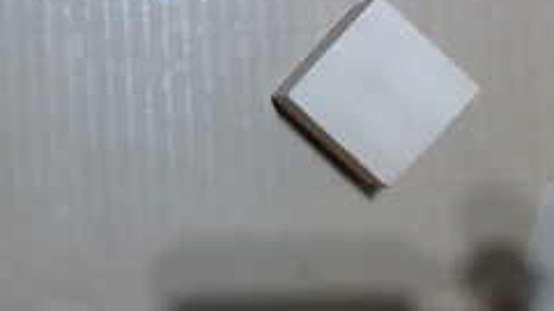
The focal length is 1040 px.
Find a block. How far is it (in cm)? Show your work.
Location: (375, 95)
Edge pixels: (321, 44), (430, 143)
Apparent size = sqrt((430 - 321)^2 + (143 - 44)^2) = 147 px
True size ≈ 5.2 cm
Depth = focal length * true size / apparent size = 1040 * 5.2 / 147 = 36.8 cm
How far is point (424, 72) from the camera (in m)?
0.368
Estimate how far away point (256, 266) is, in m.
0.422
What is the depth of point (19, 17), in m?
0.420
